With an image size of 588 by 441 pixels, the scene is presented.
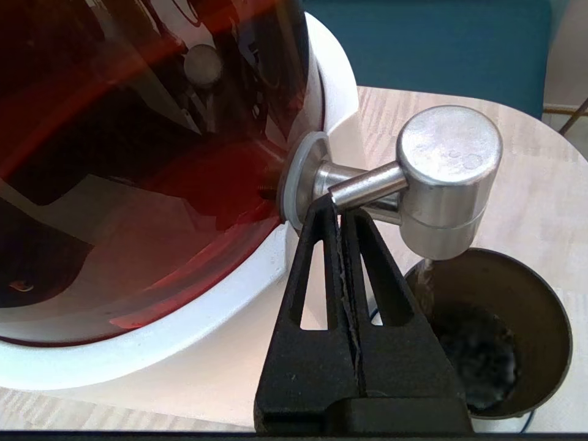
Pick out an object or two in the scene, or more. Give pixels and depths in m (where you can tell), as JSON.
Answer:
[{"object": "cup", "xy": [509, 325]}, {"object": "tap", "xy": [448, 178], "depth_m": 0.093}]

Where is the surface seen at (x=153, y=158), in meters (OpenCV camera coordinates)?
(-0.034, -0.015, 0.098)

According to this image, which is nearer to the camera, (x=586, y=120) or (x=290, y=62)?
(x=290, y=62)

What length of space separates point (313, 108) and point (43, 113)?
0.283 feet

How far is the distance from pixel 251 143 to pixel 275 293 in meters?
0.048

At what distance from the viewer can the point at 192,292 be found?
12.8cm

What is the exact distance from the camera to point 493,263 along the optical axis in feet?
0.655

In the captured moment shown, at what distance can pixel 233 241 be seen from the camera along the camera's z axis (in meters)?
0.126

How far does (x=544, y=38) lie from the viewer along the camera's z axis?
877mm

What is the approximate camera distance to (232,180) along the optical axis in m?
0.114

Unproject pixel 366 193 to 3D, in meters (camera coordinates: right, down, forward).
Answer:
(0.019, -0.007, 0.107)

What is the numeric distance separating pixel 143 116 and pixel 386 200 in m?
0.068

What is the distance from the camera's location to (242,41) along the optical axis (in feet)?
0.330

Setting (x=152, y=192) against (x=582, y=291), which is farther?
(x=582, y=291)

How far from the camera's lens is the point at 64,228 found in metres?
0.096

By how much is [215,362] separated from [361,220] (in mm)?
74

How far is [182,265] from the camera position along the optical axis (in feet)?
0.393

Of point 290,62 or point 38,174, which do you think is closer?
point 38,174
